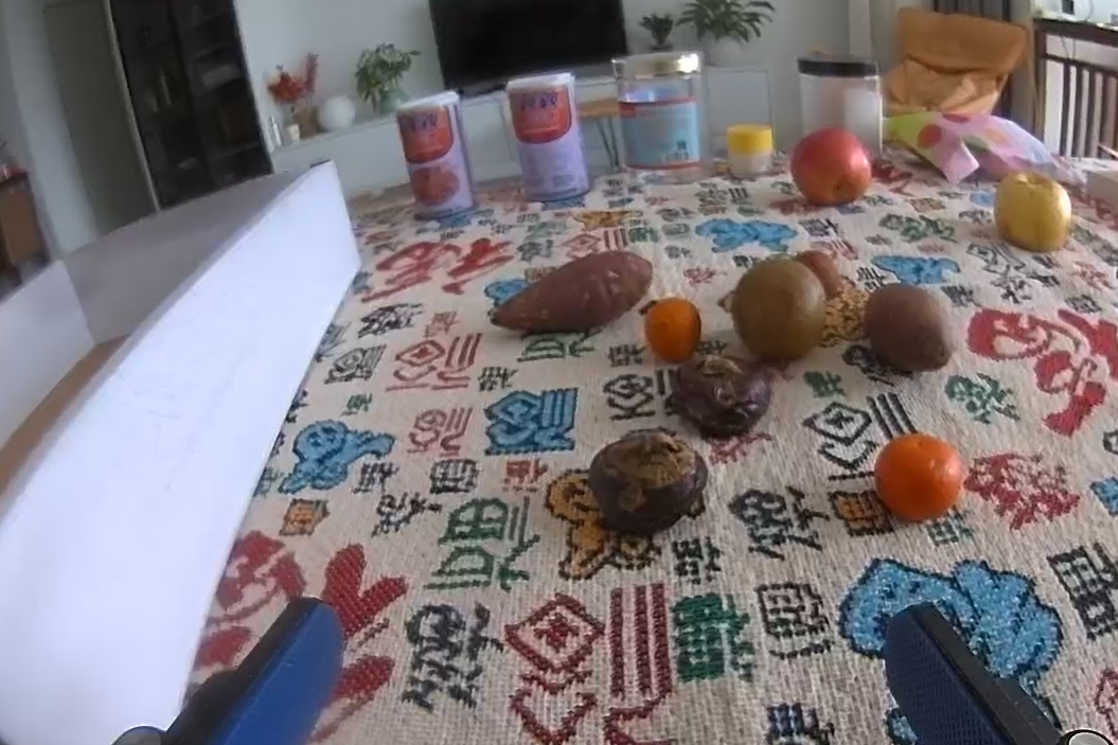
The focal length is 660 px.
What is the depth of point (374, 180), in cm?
284.2
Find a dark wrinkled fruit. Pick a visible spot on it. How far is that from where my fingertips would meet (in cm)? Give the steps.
Where the fingertips would meet: pixel (609, 589), depth ≈ 13.1 cm
Dark wrinkled fruit: pixel (646, 480), depth ≈ 22.5 cm
Forward = object depth - fingertip depth = 22.5 - 13.1 = 9.4 cm
Right of the fingertips ≈ 1.3 cm
Down from the fingertips ≈ -1.3 cm
Straight-line distance = sqrt(forward^2 + right^2 + down^2) = sqrt(9.4^2 + 1.3^2 + (-1.3)^2) = 9.6 cm
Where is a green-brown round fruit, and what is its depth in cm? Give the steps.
Location: (779, 305)
Edges: (763, 261), (795, 359)
Span in the image = sqrt((795 - 763)^2 + (359 - 261)^2) = 103 px
Real span ≈ 5.0 cm
Depth = focal length * real span / span in the image = 660 * 5.0 / 103 = 32.0 cm
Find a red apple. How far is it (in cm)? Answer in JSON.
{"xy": [829, 165], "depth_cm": 48.0}
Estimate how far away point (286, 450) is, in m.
0.309
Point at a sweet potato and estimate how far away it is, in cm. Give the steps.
Location: (574, 289)
Edges: (501, 326), (653, 268)
Span in the image = sqrt((653 - 501)^2 + (326 - 268)^2) = 163 px
Real span ≈ 9.2 cm
Depth = focal length * real span / span in the image = 660 * 9.2 / 163 = 37.3 cm
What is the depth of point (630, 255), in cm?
35.6
